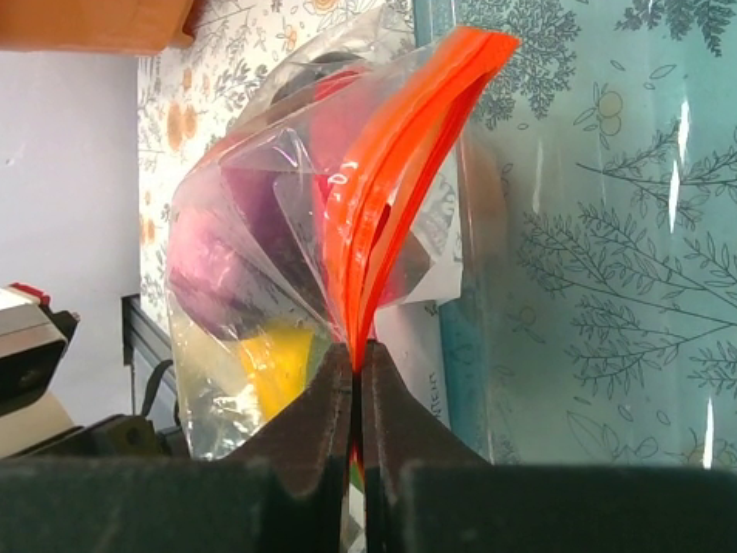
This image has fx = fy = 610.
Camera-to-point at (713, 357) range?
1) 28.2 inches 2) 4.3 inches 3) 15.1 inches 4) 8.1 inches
4)

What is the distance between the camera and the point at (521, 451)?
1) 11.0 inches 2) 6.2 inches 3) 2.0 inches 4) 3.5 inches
1)

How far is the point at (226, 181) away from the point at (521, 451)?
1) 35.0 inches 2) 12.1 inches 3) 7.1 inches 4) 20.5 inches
3)

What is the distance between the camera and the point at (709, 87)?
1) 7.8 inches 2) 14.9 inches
1)

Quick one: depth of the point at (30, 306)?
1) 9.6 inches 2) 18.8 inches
1)

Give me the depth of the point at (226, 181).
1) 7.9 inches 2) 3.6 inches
1)

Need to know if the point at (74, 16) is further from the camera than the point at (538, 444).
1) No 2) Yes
2)

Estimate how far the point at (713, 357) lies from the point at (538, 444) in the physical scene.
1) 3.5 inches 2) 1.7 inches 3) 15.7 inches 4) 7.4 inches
1)

